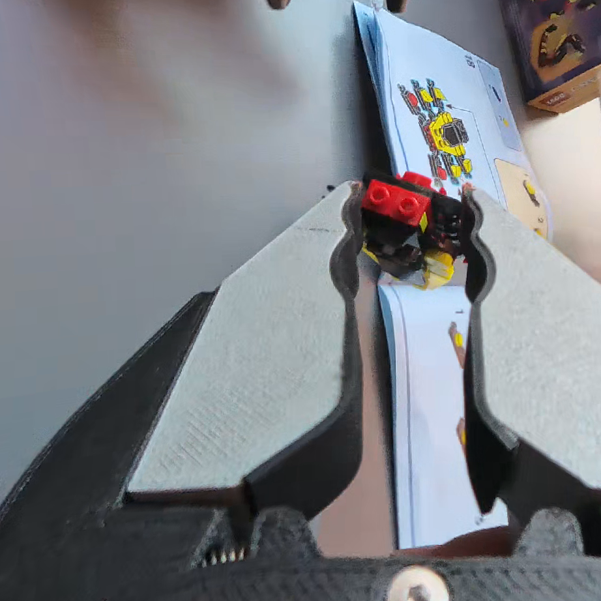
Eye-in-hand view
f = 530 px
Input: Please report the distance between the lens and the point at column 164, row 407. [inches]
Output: The depth is 3.2 inches.
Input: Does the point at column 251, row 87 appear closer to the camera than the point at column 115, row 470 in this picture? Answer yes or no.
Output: No
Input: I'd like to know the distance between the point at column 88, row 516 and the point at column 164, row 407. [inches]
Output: It's about 0.6 inches.
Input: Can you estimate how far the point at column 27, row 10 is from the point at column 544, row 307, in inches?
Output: Straight line: 6.4 inches.
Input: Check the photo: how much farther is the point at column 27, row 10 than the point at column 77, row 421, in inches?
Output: Looks like 3.0 inches.
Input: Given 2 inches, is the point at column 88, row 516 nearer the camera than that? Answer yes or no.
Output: No
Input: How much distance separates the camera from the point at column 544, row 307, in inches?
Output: That's 3.3 inches.
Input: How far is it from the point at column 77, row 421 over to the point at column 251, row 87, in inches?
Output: My estimate is 5.7 inches.
